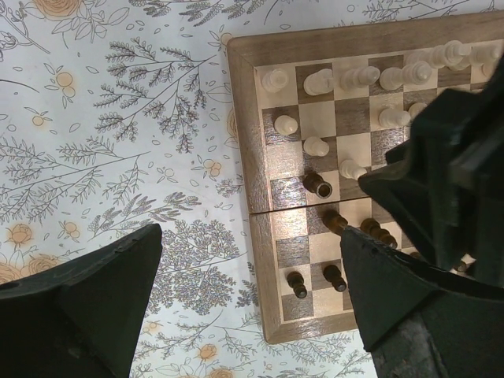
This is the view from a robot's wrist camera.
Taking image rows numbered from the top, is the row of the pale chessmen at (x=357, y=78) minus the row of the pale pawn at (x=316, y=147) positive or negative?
negative
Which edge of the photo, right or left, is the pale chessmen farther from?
left
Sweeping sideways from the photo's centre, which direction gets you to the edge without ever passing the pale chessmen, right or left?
left
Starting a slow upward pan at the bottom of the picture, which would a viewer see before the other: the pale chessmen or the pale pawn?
the pale pawn
